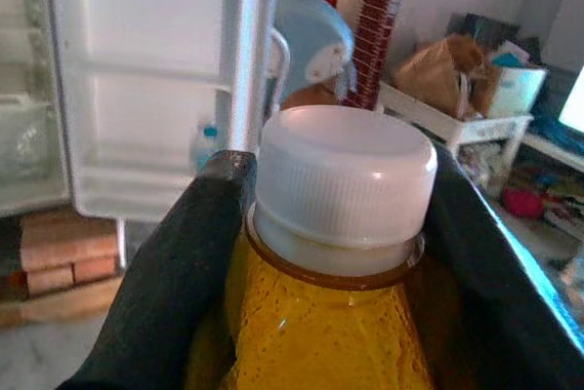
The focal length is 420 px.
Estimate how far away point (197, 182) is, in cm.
7.9
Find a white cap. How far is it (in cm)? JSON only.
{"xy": [346, 173], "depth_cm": 5.9}
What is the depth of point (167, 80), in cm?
86.9
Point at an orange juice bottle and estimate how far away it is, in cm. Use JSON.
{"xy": [320, 317], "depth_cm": 6.4}
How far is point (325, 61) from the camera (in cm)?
109.6
